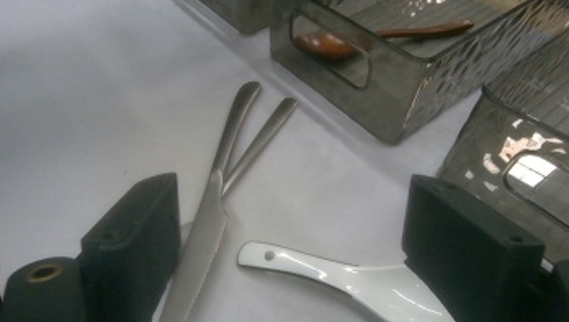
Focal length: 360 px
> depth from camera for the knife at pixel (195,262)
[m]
0.194 m
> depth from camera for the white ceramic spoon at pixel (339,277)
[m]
0.195 m
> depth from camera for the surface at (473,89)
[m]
0.305 m
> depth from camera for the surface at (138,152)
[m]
0.262 m
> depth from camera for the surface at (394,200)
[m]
0.242 m
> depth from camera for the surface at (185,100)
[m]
0.300 m
